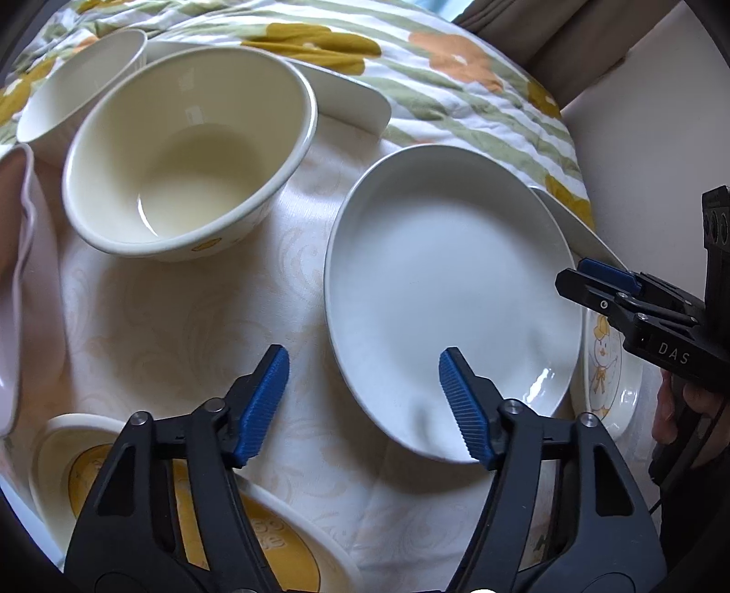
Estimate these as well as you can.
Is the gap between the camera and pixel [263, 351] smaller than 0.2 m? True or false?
True.
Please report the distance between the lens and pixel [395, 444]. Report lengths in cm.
12.3 cm.
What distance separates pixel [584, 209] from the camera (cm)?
53.5 cm.
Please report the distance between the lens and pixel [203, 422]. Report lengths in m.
0.063 m.
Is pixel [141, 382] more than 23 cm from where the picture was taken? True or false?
False.
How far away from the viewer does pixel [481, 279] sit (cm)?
16.1 cm.
